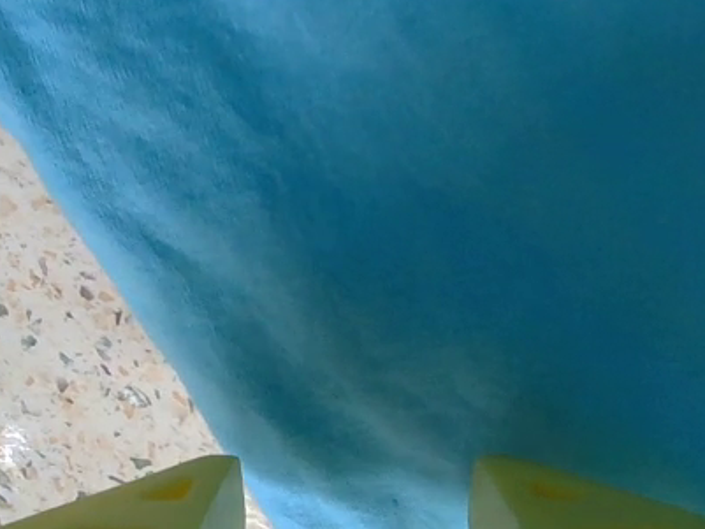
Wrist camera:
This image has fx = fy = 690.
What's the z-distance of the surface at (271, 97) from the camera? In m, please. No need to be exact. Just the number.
0.09

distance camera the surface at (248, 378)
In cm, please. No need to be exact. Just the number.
11

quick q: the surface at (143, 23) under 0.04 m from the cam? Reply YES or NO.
NO.

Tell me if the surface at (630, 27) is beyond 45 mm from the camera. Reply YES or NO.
YES.

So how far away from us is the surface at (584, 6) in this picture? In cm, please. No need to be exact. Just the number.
8

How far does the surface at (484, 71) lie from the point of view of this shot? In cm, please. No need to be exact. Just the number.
8

